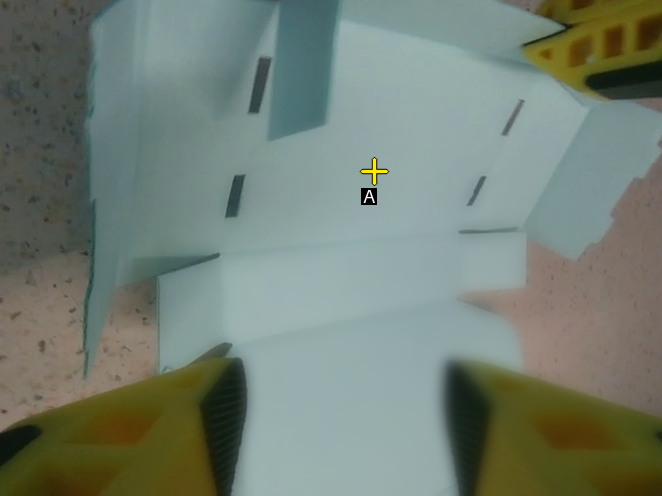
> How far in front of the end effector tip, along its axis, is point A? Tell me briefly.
Approx. 13.1 centimetres.
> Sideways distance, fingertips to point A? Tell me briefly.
That's 1.3 centimetres to the right.
